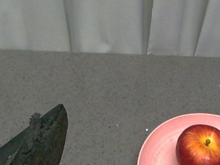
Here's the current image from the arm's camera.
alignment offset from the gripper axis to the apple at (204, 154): right by 6cm, down by 20cm
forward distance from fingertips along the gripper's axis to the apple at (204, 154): 16cm
